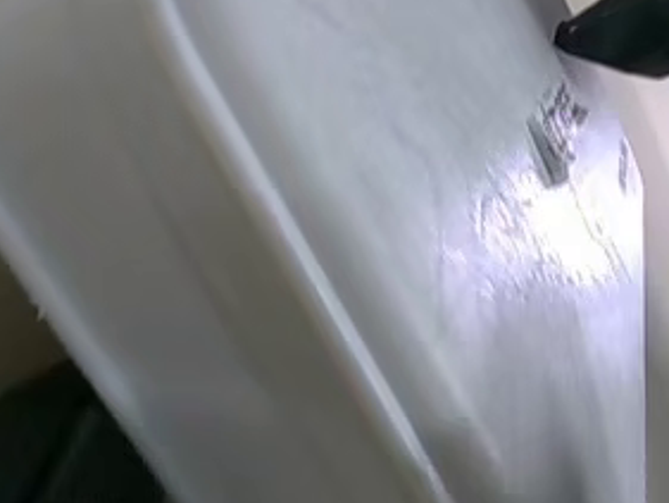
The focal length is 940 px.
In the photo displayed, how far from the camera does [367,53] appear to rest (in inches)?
3.48

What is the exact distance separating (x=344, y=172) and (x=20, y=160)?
0.080 ft

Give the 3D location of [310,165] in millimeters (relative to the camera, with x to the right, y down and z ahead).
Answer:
(-2, -6, 68)

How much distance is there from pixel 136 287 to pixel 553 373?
4.3cm

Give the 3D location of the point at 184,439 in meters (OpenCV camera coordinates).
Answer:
(-0.012, 0.015, 0.074)

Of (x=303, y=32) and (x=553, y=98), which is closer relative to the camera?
(x=303, y=32)

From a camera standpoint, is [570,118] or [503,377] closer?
[503,377]

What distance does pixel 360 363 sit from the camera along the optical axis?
0.07 metres

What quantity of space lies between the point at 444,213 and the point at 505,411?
19 millimetres

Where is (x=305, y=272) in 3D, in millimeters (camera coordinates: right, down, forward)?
(-2, 2, 66)

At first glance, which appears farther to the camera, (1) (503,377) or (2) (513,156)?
(2) (513,156)

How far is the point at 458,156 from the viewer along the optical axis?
9.8 centimetres

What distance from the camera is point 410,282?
0.07 metres

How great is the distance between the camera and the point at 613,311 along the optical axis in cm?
12.3

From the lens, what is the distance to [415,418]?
0.225 feet

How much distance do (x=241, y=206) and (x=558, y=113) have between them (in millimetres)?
91

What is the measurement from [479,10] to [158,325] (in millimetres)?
79

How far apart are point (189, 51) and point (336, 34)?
0.02 meters

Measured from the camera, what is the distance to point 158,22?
0.07 meters

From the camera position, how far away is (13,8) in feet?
0.24

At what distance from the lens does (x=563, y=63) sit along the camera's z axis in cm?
16.6
